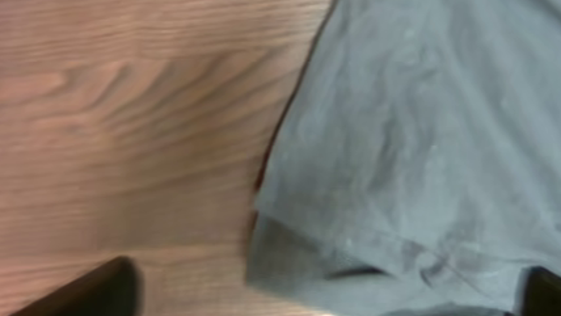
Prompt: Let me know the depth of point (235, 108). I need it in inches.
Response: 11.0 inches.

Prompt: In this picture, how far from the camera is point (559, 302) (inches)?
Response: 3.0 inches.

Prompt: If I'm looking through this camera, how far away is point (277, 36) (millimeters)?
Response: 267 millimeters.

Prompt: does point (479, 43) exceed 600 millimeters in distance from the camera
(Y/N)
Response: N.

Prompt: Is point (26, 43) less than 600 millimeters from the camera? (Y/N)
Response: Y.

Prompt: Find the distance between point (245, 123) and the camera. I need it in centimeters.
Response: 28.1 centimeters.

